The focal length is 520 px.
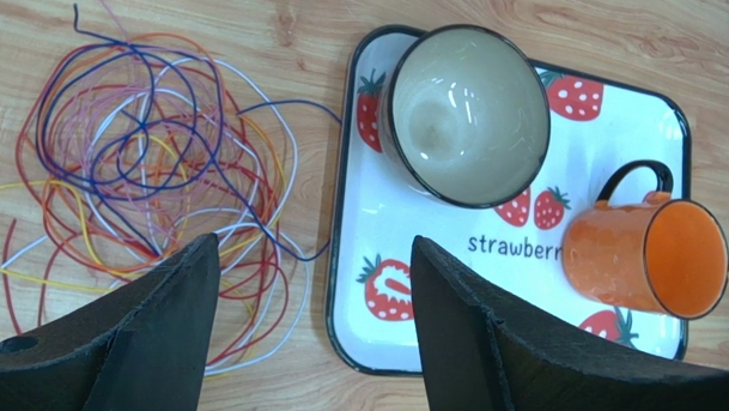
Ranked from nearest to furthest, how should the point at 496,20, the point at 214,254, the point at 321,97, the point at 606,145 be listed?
1. the point at 214,254
2. the point at 321,97
3. the point at 496,20
4. the point at 606,145

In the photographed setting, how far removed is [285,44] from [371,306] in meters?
0.21

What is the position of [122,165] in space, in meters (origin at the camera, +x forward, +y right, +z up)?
(0.331, -0.162, 0.026)

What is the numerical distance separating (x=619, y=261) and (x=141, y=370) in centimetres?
40.3

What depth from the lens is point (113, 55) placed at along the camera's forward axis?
33.4 cm

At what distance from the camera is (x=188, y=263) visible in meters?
0.11

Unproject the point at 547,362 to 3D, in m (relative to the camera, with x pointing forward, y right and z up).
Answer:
(0.068, 0.023, -0.020)

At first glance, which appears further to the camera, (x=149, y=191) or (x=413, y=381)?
(x=413, y=381)

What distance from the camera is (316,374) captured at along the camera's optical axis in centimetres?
38.1

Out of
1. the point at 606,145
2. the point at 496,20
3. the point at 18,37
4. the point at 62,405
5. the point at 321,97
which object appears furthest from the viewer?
the point at 606,145

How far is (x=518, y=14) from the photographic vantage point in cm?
47.2

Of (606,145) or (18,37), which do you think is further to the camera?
(606,145)

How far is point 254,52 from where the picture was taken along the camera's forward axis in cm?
37.4

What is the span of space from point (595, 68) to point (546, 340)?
19.23 inches

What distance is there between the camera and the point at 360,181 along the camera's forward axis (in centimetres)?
39.8

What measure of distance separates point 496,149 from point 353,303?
160mm

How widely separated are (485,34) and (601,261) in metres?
0.20

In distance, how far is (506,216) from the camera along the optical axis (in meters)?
0.45

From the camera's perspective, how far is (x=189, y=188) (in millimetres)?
349

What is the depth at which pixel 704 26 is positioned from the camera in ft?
1.86

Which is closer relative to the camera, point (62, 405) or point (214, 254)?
point (62, 405)

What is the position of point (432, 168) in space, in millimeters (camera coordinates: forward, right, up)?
(407, 52, 29)

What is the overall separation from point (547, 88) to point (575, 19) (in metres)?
0.08
